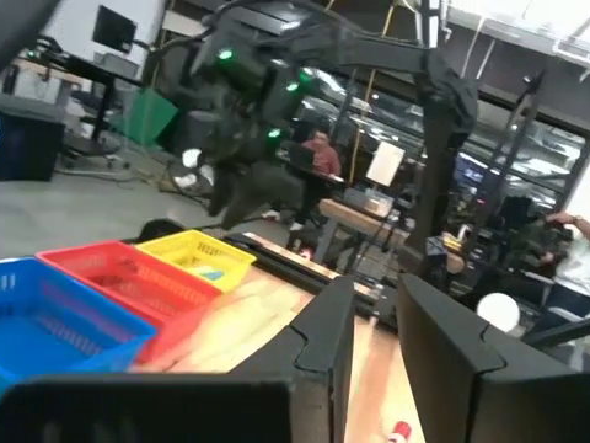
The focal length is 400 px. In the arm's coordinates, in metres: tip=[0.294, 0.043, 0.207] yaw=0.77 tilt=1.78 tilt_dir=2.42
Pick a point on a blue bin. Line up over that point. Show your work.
Blue bin: pixel (35, 325)
Spot straight below the gripper: below the image
Error right in the image ≈ -0.239 m
Error up in the image ≈ 0.242 m
Image right, in the arm's axes = (cos(yaw), sin(yaw)) = (cos(0.77), sin(0.77)) = (0.718, 0.696)
Image up, in the arm's axes = (-sin(yaw), cos(yaw)) = (-0.696, 0.718)
Move = error right × image right + error up × image up = -0.239 × (0.718, 0.696) + 0.242 × (-0.696, 0.718) = (-0.340, 0.007) m
Target = tip + move = (0.294, 0.043) + (-0.340, 0.007) = (-0.046, 0.050) m
Distance to move = √((-0.340)² + 0.007²) = 0.340 m
Lined up to begin with (within 0.02 m)? 0.340 ≥ 0.02, so no
